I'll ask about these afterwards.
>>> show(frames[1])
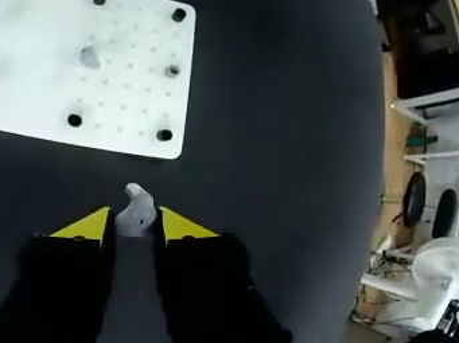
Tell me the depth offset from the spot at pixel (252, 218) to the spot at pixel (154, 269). approx. -49mm
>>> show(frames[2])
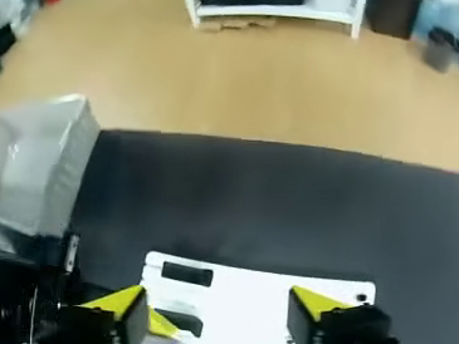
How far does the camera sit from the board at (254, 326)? approx. 274mm
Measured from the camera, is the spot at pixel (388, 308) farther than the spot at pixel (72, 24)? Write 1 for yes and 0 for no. 0
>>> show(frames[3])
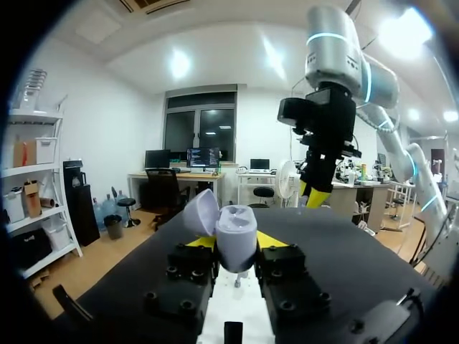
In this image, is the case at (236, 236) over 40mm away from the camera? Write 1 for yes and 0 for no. 1
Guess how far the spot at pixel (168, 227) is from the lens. approx. 438mm
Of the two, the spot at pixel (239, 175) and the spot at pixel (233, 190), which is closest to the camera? the spot at pixel (239, 175)
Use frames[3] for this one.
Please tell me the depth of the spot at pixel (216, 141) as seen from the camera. approx. 2936mm
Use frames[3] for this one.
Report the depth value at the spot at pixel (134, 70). approx. 1600mm
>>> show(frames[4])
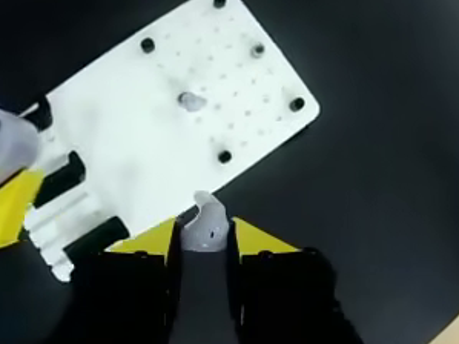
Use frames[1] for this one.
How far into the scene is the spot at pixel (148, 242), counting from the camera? approx. 262mm
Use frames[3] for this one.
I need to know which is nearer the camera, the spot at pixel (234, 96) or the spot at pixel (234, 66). the spot at pixel (234, 66)
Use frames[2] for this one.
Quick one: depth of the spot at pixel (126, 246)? approx. 349mm
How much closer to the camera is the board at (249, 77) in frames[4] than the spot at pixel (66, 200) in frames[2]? 92mm
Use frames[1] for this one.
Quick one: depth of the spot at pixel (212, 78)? approx. 281mm
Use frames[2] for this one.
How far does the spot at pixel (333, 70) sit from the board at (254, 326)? approx. 1509mm
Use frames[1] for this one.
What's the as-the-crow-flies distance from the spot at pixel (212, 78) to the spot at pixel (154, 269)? approx. 202mm
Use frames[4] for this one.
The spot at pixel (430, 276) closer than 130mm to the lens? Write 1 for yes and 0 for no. 0
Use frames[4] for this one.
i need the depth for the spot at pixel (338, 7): approx. 296mm
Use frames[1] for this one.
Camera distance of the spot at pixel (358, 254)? approx. 434mm
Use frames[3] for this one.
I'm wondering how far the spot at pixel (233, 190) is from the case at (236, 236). approx. 2684mm
